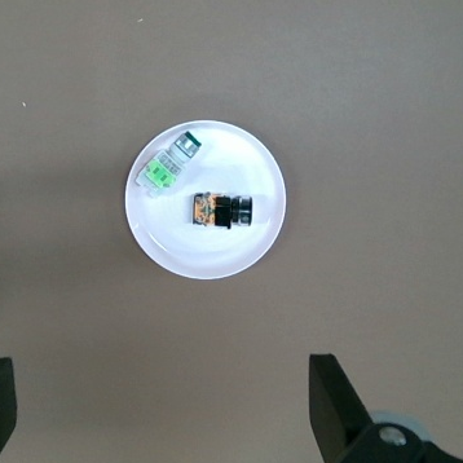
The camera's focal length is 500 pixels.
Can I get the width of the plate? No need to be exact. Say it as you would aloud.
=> Nineteen centimetres.
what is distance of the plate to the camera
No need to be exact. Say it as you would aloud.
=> Fifty-eight centimetres.
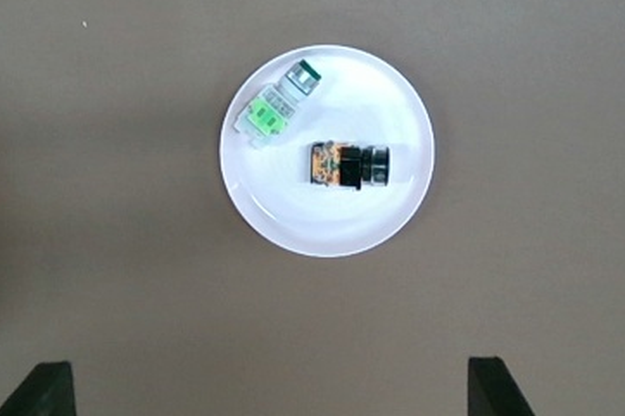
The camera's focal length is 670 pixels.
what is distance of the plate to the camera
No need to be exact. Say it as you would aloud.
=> Fifty-eight centimetres.
